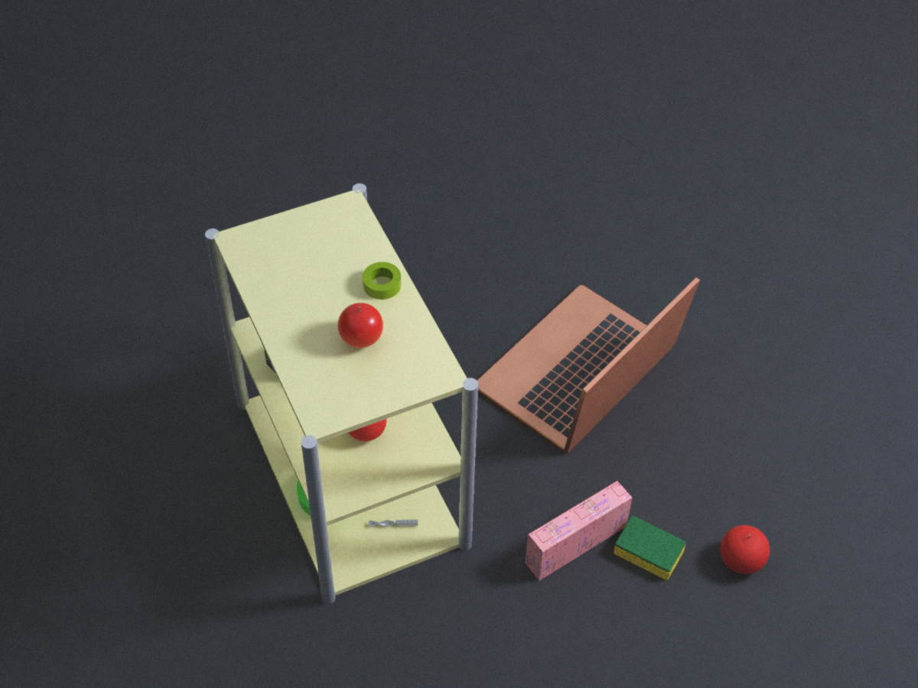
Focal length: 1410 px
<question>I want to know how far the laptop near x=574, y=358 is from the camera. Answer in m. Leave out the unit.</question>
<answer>2.45</answer>
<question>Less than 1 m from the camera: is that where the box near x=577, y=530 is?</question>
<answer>No.</answer>
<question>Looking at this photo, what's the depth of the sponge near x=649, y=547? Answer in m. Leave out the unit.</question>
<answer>2.20</answer>
